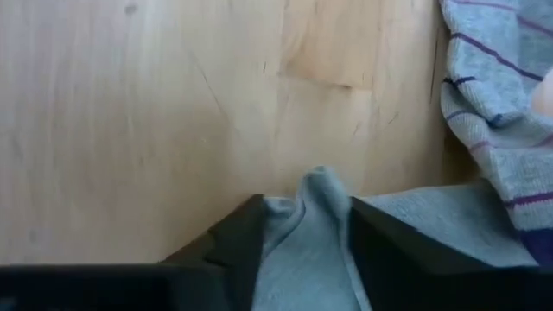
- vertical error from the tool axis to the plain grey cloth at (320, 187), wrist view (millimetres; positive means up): 7
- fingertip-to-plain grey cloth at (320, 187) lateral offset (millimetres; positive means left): -6
